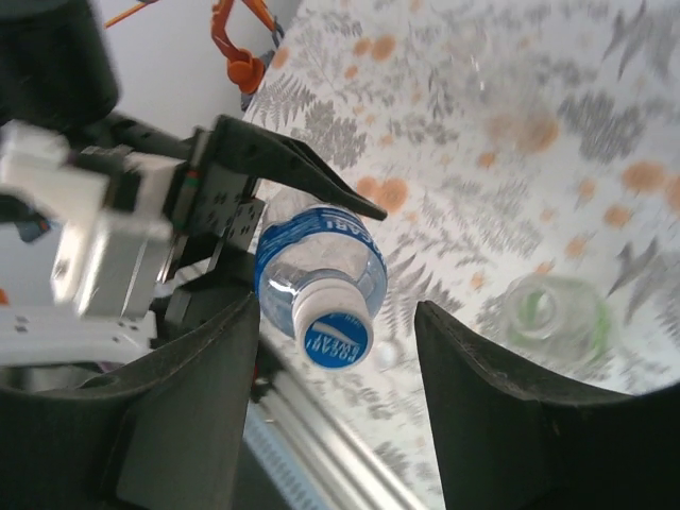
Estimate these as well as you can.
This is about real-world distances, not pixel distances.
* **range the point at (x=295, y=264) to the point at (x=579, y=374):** 11.8 in
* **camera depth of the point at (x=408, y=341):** 18.2 in
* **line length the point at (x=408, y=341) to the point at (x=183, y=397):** 15.9 in
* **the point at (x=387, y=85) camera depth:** 22.0 in
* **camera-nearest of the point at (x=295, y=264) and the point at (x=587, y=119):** the point at (x=295, y=264)
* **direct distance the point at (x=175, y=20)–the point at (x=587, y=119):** 24.0 in
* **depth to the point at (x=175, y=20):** 25.8 in
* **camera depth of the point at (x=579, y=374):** 14.1 in
